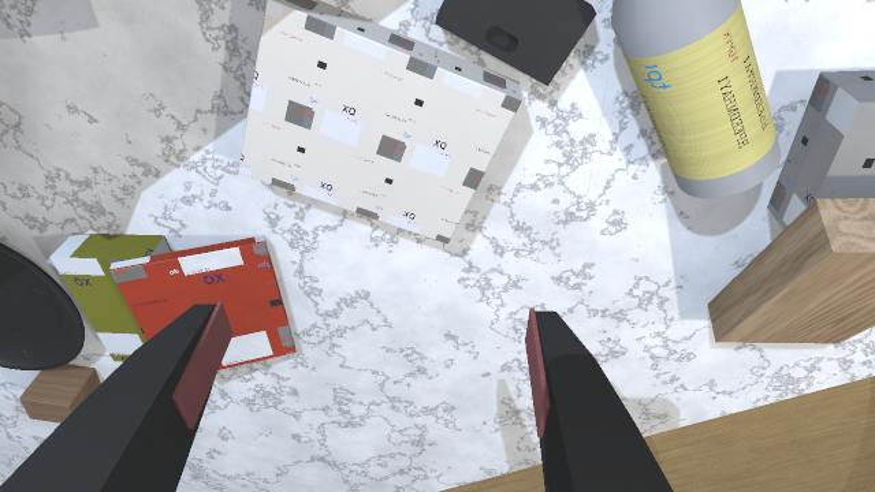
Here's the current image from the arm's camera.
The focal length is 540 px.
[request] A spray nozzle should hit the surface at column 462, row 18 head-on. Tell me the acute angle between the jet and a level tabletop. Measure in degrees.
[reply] 90 degrees
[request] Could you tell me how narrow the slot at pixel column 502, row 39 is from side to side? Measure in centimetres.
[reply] 1 cm
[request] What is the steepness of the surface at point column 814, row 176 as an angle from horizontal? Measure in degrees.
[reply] 90 degrees
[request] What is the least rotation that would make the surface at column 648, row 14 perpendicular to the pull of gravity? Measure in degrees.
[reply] 40 degrees
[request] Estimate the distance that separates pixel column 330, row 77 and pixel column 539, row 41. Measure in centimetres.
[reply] 12 cm
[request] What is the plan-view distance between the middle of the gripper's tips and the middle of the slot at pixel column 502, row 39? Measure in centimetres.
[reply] 4 cm
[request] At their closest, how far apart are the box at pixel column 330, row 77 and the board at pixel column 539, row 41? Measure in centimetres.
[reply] 1 cm
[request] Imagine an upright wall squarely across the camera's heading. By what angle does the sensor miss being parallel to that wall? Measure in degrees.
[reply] 51 degrees
